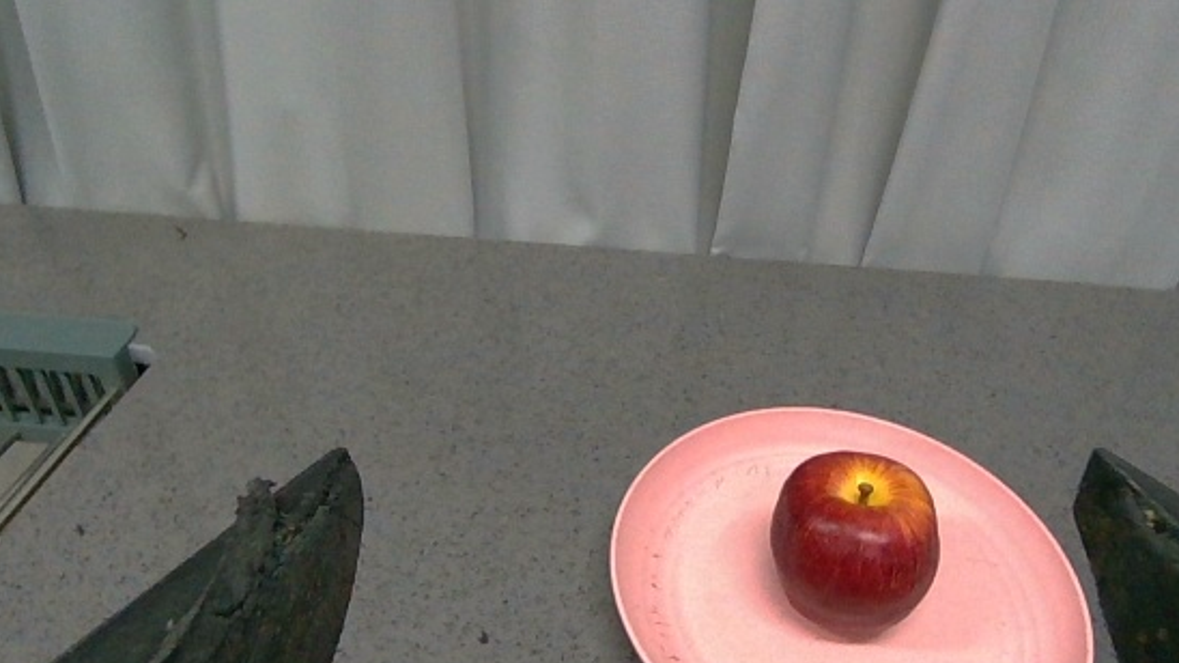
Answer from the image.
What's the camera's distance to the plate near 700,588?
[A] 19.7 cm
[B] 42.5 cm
[B]
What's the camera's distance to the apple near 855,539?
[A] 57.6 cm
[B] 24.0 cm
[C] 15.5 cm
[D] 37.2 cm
[D]
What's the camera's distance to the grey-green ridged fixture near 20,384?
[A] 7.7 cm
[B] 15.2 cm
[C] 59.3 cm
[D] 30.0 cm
[C]
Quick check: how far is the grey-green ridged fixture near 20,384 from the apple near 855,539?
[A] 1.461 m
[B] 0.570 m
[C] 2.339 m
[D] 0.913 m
[B]
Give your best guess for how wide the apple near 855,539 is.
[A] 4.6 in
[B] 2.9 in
[B]
